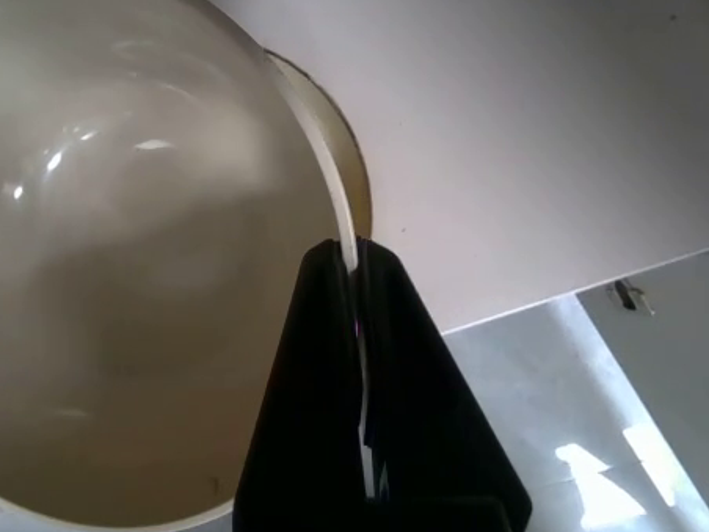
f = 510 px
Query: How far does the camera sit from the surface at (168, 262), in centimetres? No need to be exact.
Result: Looks like 17 centimetres.
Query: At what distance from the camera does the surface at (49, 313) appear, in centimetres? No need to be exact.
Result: Around 17 centimetres.
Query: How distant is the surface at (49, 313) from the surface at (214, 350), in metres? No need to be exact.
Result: Straight line: 0.06 metres.
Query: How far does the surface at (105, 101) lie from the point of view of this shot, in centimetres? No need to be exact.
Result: Approximately 16 centimetres.
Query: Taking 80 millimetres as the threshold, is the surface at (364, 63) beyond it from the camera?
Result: Yes.
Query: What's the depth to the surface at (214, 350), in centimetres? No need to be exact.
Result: The surface at (214, 350) sits about 17 centimetres away.
